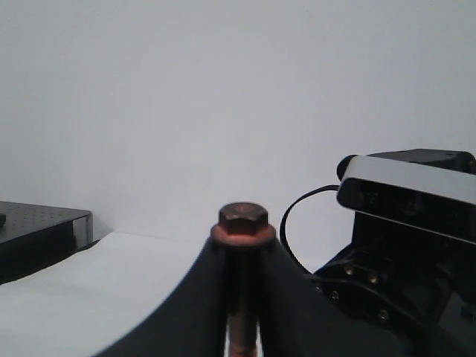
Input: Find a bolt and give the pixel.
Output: (242, 224)
